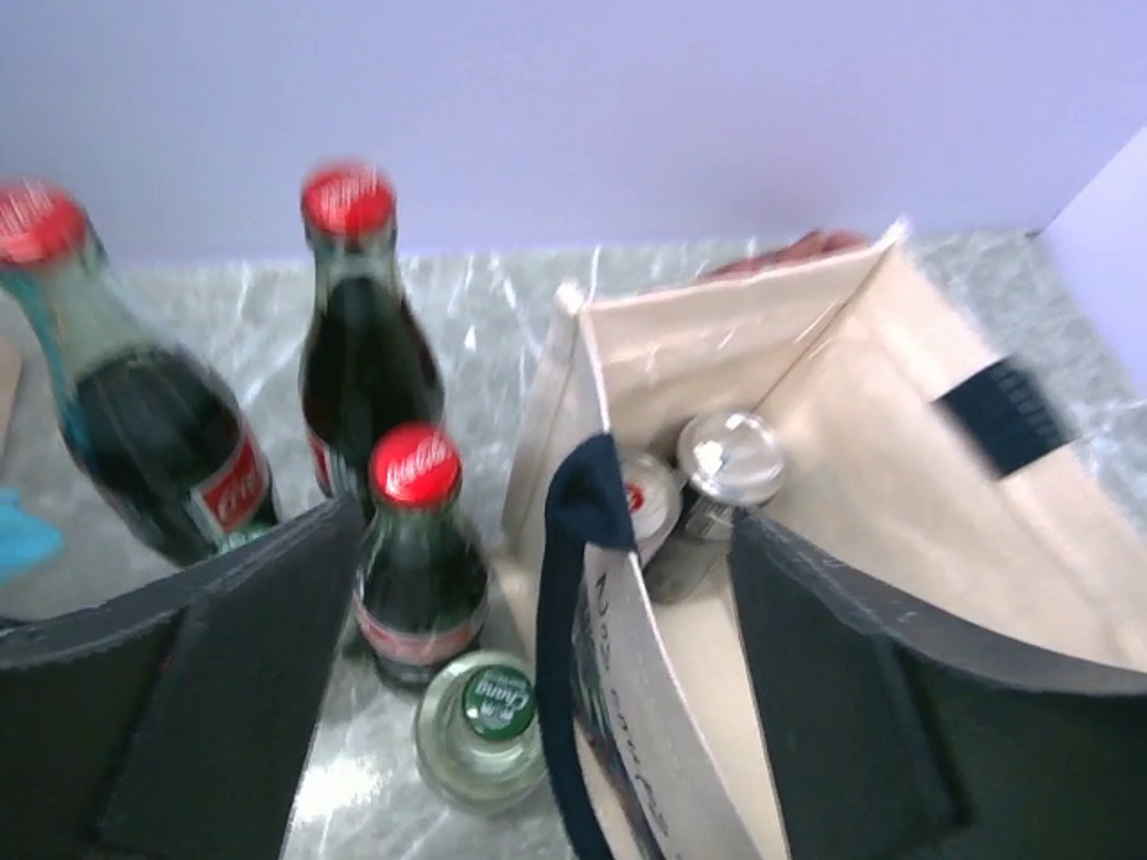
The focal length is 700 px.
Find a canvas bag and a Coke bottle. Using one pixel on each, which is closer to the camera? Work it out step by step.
Canvas bag: at (846, 348), depth ≈ 30.4 cm
Coke bottle: at (153, 425), depth ≈ 24.9 cm
Comparison: 24.9 < 30.4
Closer to the camera: Coke bottle
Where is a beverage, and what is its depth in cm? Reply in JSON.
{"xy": [475, 721], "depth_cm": 25.1}
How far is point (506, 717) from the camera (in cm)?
25.1
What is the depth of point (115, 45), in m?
0.392
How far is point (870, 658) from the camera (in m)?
0.080
